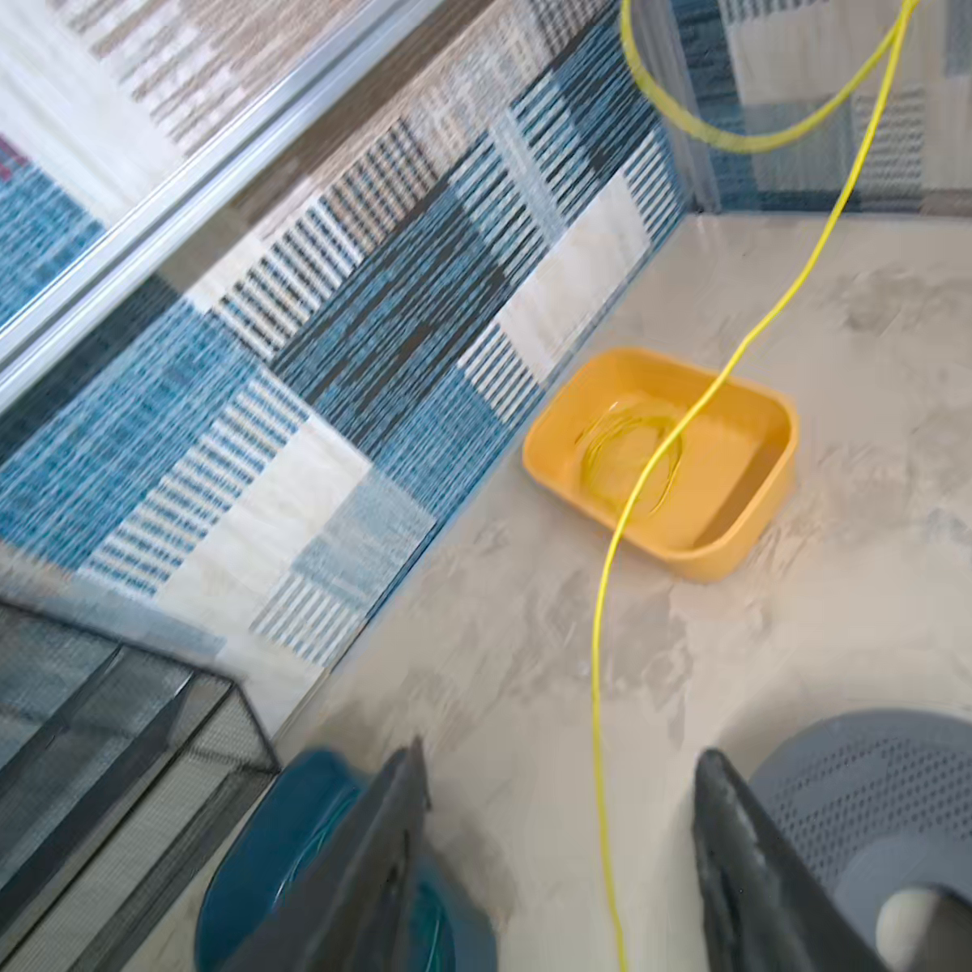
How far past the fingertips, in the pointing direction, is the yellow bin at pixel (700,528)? It's 35.0 centimeters.
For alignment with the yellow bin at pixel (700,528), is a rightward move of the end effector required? Yes
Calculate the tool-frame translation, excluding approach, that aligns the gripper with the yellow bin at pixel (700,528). Go 13.1 centimeters right and 17.4 centimeters down.
